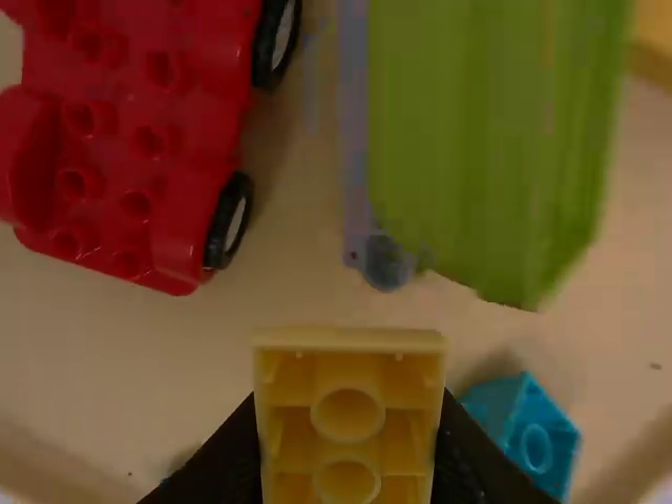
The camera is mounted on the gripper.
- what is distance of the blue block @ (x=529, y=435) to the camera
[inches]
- Approximately 4.9 inches
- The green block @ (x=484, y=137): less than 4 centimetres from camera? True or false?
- False
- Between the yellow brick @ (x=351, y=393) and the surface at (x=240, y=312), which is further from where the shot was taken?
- The surface at (x=240, y=312)
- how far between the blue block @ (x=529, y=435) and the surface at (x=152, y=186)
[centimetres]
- Approximately 12.9 centimetres
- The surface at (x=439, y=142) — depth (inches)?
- Approximately 2.6 inches
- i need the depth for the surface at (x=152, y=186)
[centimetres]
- Approximately 10.1 centimetres
